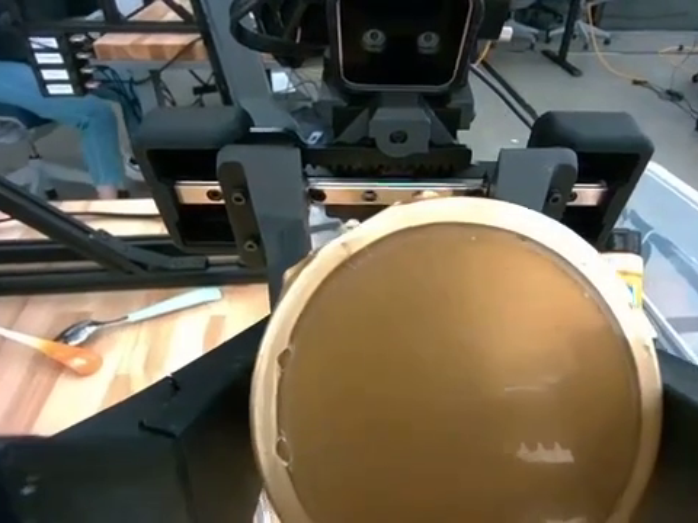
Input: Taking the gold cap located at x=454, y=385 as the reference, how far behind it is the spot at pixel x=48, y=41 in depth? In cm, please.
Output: 133.5 centimeters
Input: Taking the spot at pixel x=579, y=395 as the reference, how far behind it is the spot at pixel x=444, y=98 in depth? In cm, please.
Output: 10.9 centimeters
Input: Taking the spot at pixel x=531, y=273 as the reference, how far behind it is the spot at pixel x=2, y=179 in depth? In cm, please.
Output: 37.9 centimeters
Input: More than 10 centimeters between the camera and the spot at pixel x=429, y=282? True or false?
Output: false
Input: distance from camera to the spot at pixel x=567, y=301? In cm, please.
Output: 6.4 centimeters
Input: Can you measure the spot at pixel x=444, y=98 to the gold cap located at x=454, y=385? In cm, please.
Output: 13.4 centimeters
